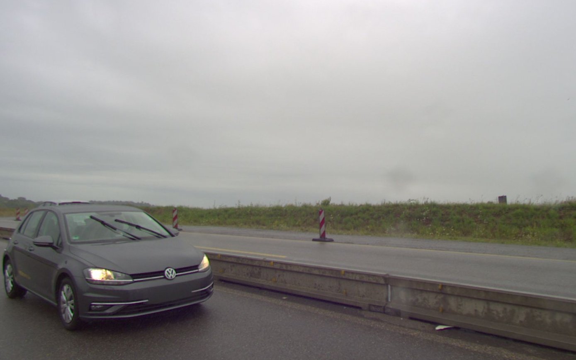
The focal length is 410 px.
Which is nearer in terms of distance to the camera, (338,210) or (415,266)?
(415,266)

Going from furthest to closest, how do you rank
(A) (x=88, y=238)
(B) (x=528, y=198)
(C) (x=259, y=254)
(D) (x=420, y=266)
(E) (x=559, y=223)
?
(B) (x=528, y=198)
(E) (x=559, y=223)
(C) (x=259, y=254)
(D) (x=420, y=266)
(A) (x=88, y=238)

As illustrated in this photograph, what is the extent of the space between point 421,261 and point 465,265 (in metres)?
1.13

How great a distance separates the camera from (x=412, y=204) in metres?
26.6

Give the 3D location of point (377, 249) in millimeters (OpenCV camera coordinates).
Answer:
(2853, 2146, 12978)

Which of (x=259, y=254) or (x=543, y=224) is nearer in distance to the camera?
(x=259, y=254)

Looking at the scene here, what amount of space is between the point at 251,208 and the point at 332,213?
9.53m

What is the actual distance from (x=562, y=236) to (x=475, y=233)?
357 centimetres

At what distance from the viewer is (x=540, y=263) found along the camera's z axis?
9.05 metres

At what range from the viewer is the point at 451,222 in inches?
809

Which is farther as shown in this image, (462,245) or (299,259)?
(462,245)

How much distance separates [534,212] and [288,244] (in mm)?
12059

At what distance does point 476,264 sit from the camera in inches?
367

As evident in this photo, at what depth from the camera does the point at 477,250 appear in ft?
39.5

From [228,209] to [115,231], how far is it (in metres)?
28.1

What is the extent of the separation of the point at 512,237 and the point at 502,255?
7547mm

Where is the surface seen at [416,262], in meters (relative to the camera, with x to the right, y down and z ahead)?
(3.10, 1.93, 9.67)

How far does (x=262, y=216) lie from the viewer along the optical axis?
31092 mm

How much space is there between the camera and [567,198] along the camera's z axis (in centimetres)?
2026

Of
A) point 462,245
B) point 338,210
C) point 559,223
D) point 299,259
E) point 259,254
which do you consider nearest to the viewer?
point 299,259

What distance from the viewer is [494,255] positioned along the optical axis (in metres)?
11.0

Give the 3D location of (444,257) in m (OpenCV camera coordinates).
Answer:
(4.10, 1.99, 10.53)

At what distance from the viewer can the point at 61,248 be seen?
5.65 metres
